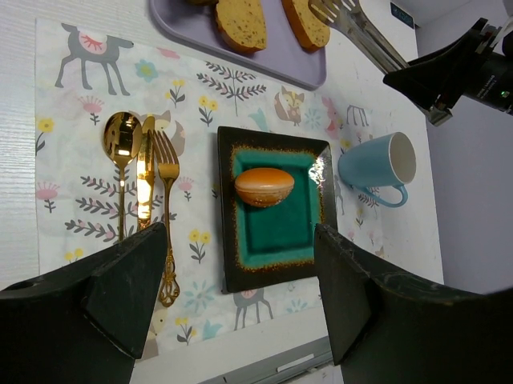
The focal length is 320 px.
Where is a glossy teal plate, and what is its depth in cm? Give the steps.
Location: (268, 240)
Edges: (274, 134), (282, 282)
Size in the image = √((282 − 274)² + (282 − 134)²) = 148 px
Physical size ≈ 20.6 cm
Depth = focal length × physical size / size in the image = 320 × 20.6 / 148 = 44.5 cm
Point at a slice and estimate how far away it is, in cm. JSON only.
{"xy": [239, 18], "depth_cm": 42.1}
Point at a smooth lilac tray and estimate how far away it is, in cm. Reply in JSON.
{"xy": [189, 23], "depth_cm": 40.2}
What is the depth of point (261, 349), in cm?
42.0
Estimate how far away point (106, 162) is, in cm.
32.7
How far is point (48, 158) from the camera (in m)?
0.297
